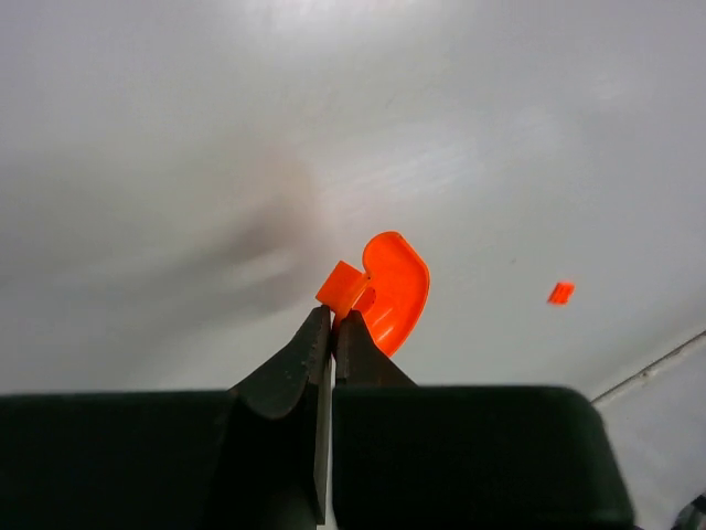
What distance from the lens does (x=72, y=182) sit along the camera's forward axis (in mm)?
144

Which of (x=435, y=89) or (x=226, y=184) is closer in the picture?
(x=226, y=184)

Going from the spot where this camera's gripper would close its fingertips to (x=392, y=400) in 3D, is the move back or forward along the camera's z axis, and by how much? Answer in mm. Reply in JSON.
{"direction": "back", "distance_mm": 116}

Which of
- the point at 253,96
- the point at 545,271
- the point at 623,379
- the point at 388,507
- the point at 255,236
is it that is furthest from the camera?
the point at 623,379

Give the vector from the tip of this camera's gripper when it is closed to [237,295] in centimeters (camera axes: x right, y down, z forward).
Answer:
(-4.6, -0.5, 4.2)

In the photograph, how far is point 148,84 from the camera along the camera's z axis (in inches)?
5.53

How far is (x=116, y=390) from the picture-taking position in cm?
18.6

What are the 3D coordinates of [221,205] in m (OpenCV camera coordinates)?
(-0.053, -0.023, 0.170)

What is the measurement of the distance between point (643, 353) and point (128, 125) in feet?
1.508

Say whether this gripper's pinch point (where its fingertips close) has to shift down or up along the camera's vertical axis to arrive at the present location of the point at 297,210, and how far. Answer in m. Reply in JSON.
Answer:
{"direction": "up", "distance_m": 0.042}

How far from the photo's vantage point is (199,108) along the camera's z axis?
0.493 ft

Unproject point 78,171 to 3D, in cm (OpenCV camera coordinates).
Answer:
(-9.3, -3.1, 14.3)

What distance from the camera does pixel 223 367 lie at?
0.672ft

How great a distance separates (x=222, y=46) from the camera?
0.145 m

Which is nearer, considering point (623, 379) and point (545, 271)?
point (545, 271)

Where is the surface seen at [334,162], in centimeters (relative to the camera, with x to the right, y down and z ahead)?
(-0.9, -4.3, 18.3)

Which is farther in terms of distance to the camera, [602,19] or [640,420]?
[640,420]

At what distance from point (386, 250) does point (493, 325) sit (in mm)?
172

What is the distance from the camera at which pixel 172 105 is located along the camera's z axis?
146 millimetres

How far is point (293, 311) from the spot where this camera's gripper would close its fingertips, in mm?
64

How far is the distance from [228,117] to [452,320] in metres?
0.174

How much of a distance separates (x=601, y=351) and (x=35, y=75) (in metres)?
0.412

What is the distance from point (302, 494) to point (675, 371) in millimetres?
526

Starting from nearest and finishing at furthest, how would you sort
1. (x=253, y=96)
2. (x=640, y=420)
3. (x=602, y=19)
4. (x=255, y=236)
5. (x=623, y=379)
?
(x=253, y=96), (x=255, y=236), (x=602, y=19), (x=623, y=379), (x=640, y=420)

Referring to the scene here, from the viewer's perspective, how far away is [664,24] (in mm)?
229

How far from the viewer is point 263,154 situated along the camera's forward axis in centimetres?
16.7

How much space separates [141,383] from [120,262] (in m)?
0.060
